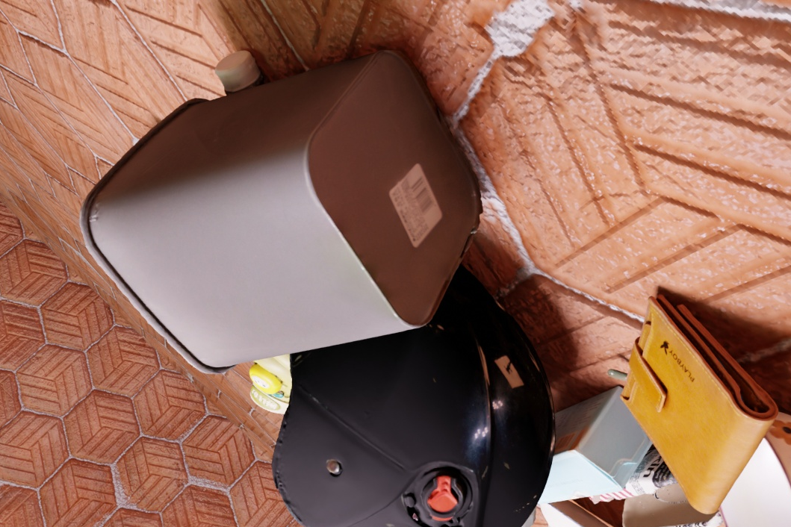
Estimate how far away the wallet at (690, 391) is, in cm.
47.7
